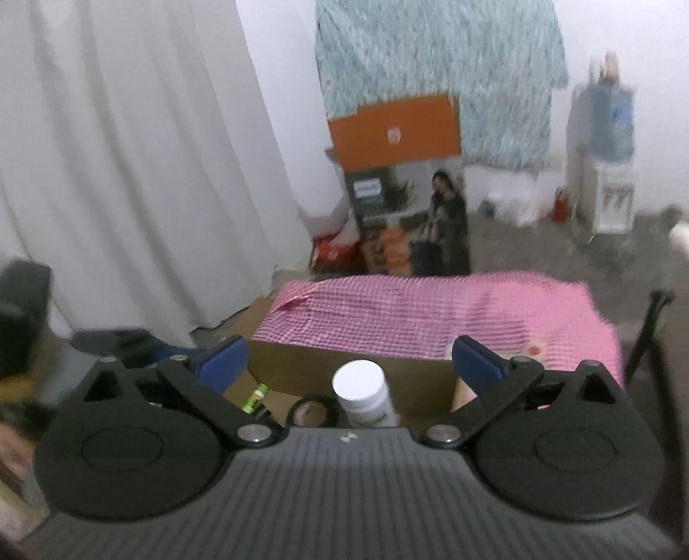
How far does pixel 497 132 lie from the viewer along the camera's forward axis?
4.908 ft

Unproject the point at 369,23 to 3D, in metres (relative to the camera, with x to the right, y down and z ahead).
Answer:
(0.108, -1.342, 1.411)

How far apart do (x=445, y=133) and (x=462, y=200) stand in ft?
0.864

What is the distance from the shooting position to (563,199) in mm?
1400

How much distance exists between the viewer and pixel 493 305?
492 mm

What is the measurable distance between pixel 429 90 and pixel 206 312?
160.7cm

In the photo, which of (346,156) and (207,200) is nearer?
(346,156)

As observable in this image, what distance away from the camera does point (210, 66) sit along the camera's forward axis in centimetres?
124.2

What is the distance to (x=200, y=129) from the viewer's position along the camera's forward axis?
4.201ft

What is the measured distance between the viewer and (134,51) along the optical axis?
34.95 inches

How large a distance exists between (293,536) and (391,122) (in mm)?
1151

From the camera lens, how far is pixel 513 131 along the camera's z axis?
1454mm

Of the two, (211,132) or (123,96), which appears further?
(211,132)

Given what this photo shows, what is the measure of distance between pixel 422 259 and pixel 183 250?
1.029m

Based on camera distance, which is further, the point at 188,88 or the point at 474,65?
the point at 474,65

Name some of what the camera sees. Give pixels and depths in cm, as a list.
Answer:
- bottle [365, 398]: 30.3 cm
- box [413, 379]: 34.0 cm
- green cylinder [254, 398]: 44.9 cm

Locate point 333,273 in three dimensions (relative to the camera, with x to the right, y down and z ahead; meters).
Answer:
(-0.081, 0.037, 1.585)

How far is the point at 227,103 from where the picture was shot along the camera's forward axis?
4.425ft
